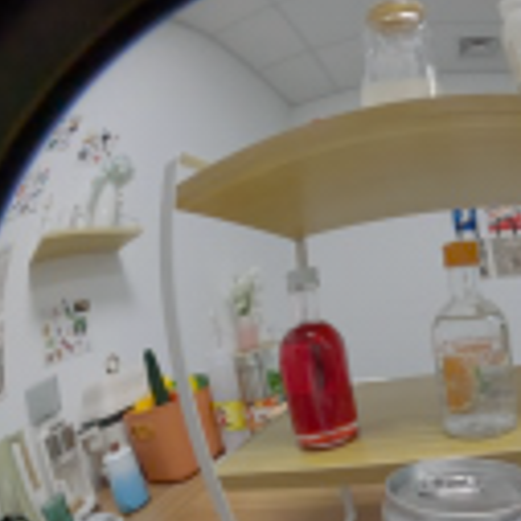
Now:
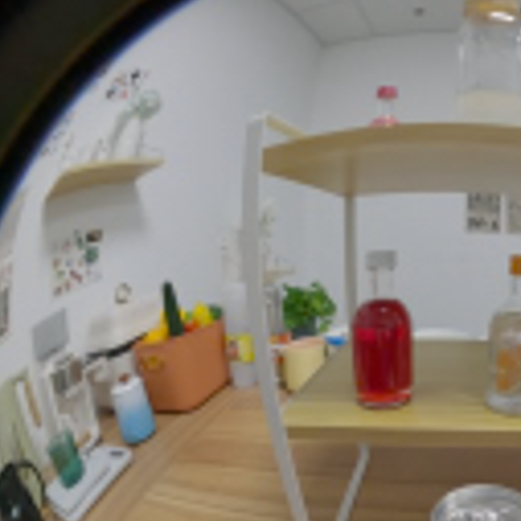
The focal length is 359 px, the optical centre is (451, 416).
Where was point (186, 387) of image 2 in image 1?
[176, 456]
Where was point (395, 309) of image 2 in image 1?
[323, 333]
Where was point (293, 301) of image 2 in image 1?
hidden
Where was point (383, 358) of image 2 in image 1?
[314, 389]
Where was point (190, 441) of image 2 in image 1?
[180, 509]
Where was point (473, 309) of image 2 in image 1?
hidden
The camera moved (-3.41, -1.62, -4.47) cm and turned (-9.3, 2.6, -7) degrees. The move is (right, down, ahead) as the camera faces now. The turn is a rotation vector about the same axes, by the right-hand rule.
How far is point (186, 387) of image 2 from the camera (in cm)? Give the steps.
Same point in image 1: (176, 456)
Lens distortion: too large to triangulate
Depth ~ 53.0 cm
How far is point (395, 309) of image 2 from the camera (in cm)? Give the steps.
Same point in image 1: (323, 333)
Lens distortion: too large to triangulate
Depth ~ 20.8 cm
